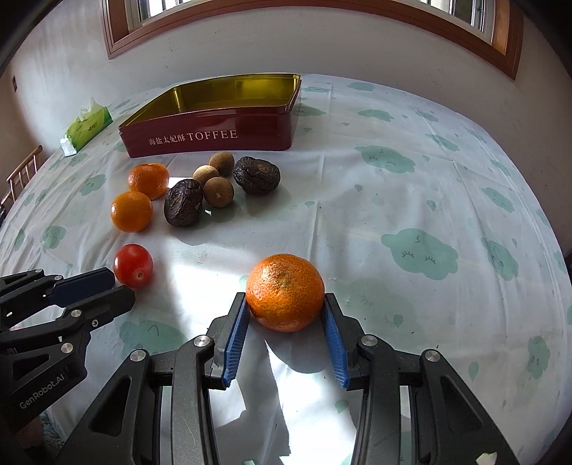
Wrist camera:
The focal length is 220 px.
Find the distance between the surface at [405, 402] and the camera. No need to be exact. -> Approximately 9 centimeters
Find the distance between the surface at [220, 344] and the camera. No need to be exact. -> Approximately 8 centimeters
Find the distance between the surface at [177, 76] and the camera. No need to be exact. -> Approximately 57 centimeters
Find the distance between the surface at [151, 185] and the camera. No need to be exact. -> Approximately 17 centimeters
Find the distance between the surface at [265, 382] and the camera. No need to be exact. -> Approximately 10 centimeters
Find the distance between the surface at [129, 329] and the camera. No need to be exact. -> Approximately 12 centimeters
